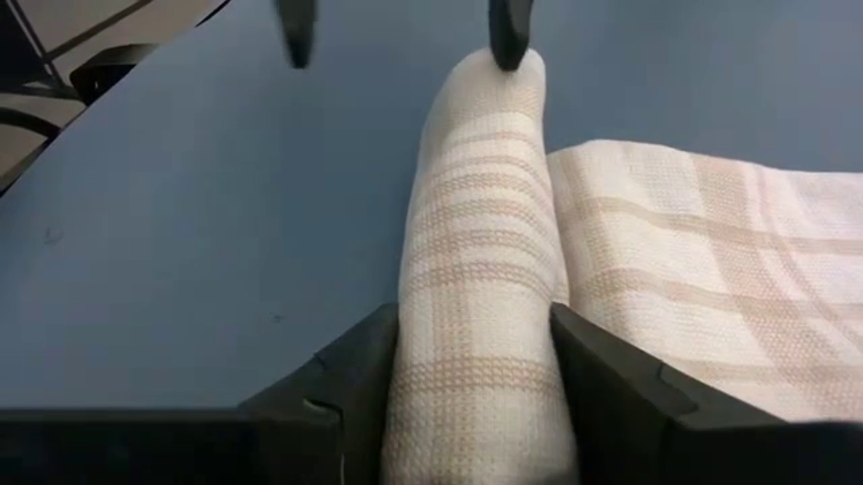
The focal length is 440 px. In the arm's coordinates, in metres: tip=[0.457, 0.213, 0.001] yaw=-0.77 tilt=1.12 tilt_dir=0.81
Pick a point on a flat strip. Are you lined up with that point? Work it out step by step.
Flat strip: at (720, 256)
Going straight down, the gripper lands at: (474, 318)
Error right in the picture ≈ 0.080 m
Error up in the picture ≈ 0.031 m
Picture right, in the arm's axes = (cos(yaw), sin(yaw)) = (cos(-0.77), sin(-0.77)) = (0.718, -0.696)
Picture up, in the arm's axes = (-sin(yaw), cos(yaw)) = (0.696, 0.718)
Move = error right × picture right + error up × picture up = 0.080 × (0.718, -0.696) + 0.031 × (0.696, 0.718) = (0.079, -0.033) m
Target = tip + move = (0.457, 0.213) + (0.079, -0.033) = (0.536, 0.180) m
Length of the move = √(0.079² + (-0.033)²) = 0.086 m
Lined up (within 0.02 m)? 0.086 ≥ 0.02, so no
